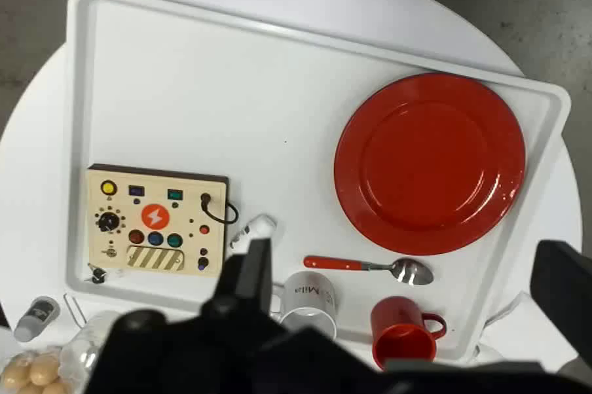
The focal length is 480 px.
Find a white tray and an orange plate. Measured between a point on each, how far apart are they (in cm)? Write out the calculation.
White tray: pixel (198, 108), depth ≈ 65.2 cm
Orange plate: pixel (431, 163), depth ≈ 66.4 cm
Gap in the image plane ≈ 32.7 cm
Depth gap = 66.4 - 65.2 = 1.2 cm
Total distance = √(gap in the image plane² + depth gap²) = √(32.7² + 1.2²) = 32.7 cm
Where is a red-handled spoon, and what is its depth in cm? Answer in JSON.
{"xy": [336, 263], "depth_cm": 72.4}
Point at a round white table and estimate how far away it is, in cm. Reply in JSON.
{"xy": [27, 193], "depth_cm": 70.5}
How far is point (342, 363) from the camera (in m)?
0.09
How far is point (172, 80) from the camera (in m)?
0.64
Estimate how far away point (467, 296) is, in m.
0.75
